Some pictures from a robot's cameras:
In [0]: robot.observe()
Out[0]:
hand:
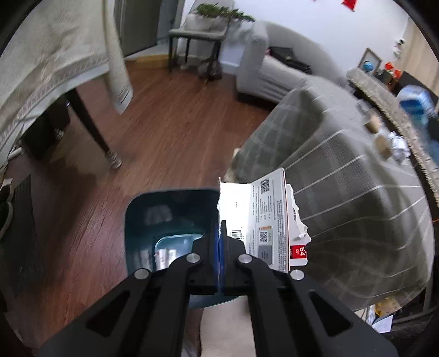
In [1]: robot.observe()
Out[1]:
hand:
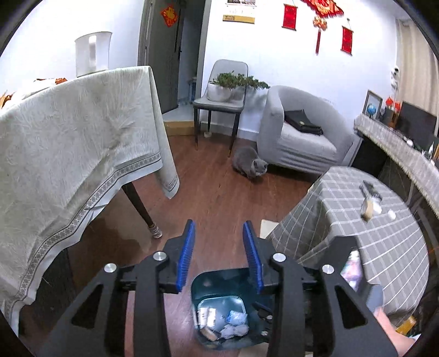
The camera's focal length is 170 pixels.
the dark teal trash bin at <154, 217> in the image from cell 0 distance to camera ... 39.5 centimeters
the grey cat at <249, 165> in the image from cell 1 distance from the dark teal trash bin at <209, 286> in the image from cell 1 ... 83.1 centimeters
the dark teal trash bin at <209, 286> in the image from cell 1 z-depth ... 47.3 centimeters
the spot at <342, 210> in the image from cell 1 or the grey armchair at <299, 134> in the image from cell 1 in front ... the spot at <342, 210> in the image from cell 1
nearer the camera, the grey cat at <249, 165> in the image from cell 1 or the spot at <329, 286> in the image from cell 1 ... the spot at <329, 286> in the image from cell 1
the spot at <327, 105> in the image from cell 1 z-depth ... 120.2 centimeters
